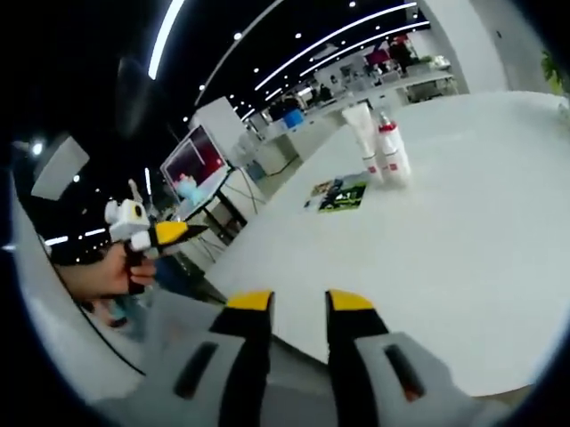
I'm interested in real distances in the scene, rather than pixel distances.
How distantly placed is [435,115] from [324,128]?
2.284m

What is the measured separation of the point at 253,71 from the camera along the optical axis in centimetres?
395.3

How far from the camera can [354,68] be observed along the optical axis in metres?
4.110

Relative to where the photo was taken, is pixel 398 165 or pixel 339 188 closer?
pixel 398 165

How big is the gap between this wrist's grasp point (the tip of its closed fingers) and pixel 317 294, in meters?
0.168

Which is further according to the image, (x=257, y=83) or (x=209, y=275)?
(x=257, y=83)

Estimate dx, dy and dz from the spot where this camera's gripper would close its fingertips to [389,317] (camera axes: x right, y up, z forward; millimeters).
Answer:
(103, -79, 54)

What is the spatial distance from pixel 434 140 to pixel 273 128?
3.390 meters

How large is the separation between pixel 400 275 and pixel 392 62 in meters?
4.525

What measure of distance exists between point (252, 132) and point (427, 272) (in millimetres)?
4330

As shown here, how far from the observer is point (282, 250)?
0.422 meters

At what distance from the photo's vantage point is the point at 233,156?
4382 millimetres

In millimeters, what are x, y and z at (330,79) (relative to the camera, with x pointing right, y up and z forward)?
(1019, 3949, 4651)

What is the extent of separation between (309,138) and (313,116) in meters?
0.525

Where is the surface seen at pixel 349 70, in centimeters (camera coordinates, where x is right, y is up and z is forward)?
(152.5, 404.9, 421.5)

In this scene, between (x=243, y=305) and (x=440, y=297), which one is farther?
(x=440, y=297)

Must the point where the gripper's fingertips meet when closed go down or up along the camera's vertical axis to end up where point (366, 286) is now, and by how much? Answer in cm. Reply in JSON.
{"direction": "down", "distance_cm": 5.6}

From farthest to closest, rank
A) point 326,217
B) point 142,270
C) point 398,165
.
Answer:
point 326,217, point 398,165, point 142,270

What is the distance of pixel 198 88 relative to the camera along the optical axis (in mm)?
3104

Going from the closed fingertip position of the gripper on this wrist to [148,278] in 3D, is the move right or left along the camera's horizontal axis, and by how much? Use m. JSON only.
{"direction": "left", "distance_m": 0.271}

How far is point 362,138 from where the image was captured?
0.361 metres

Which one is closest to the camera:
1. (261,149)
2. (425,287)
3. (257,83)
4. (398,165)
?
(425,287)

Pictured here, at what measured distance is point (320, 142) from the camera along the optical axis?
2.880 meters

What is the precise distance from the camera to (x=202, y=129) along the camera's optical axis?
66.8 centimetres

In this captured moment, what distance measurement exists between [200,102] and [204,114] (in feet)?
1.400

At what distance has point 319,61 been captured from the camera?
14.714 ft

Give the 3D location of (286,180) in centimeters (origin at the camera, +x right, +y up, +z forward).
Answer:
(-20.4, 52.4, 340.2)
